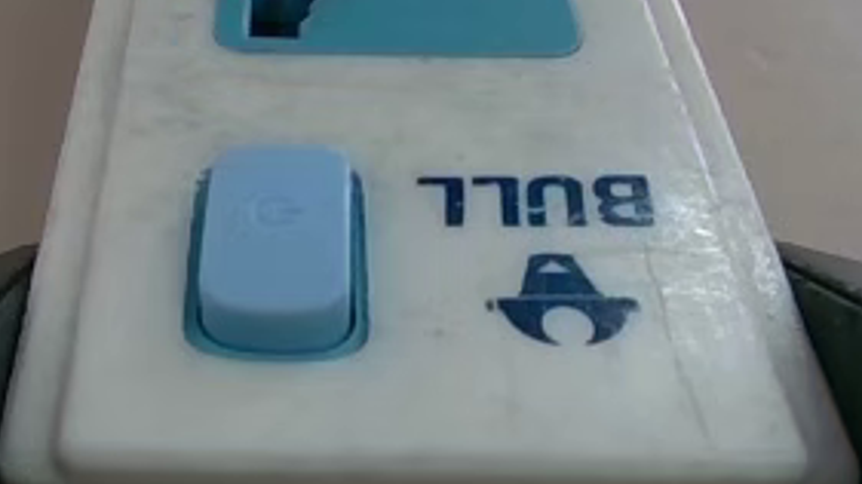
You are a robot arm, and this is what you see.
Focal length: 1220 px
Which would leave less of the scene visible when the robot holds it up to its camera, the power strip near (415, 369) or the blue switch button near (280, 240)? the power strip
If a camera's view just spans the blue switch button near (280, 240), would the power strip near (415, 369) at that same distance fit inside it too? no
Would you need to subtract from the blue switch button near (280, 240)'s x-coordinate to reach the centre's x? no
